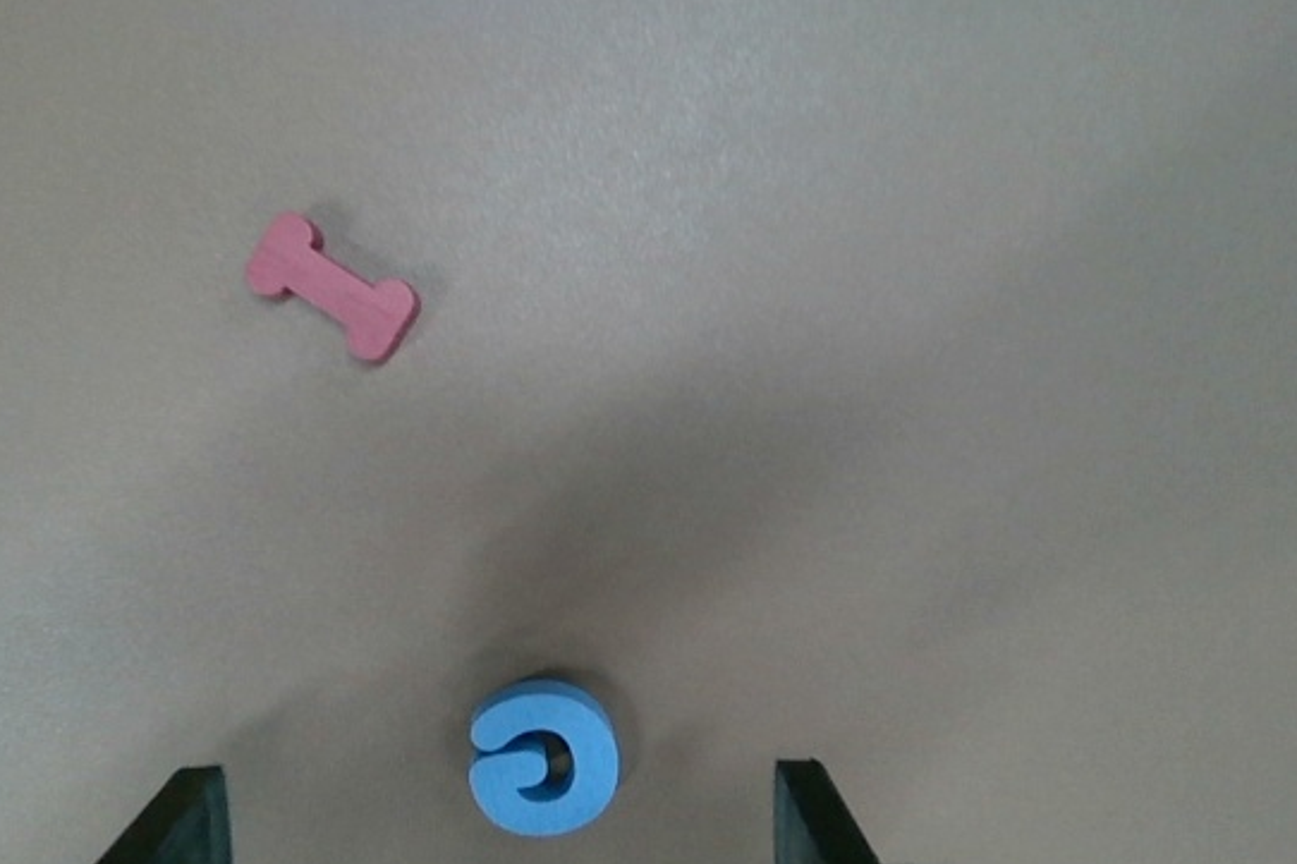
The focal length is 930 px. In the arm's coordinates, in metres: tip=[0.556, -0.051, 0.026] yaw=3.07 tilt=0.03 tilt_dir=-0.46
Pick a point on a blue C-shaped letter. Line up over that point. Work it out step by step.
Blue C-shaped letter: at (530, 805)
Spot straight below the gripper: (515, 717)
Gap right in the picture ≈ 0.002 m
Gap up in the picture ≈ -0.019 m
Picture right, in the arm's axes = (cos(yaw), sin(yaw)) = (cos(3.07), sin(3.07)) = (-0.997, 0.072)
Picture up, in the arm's axes = (-sin(yaw), cos(yaw)) = (-0.072, -0.997)
Move = gap right × picture right + gap up × picture up = 0.002 × (-0.997, 0.072) + (-0.019) × (-0.072, -0.997) = (-0.001, 0.019) m
New position = tip + move = (0.556, -0.051) + (-0.001, 0.019) = (0.555, -0.032) m
Length of the move = √((-0.001)² + 0.019²) = 0.019 m
Lined up to begin with (within 0.02 m)? 0.019 < 0.02, so yes
